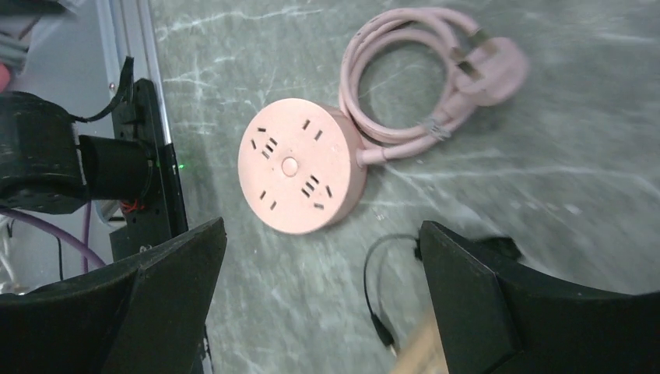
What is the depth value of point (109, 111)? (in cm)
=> 36.1 cm
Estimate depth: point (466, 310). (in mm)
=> 97 mm
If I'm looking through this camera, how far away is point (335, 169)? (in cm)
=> 23.4 cm
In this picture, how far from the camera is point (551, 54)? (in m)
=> 0.205 m
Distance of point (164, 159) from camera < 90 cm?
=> yes
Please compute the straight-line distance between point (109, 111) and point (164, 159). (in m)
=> 0.081 m
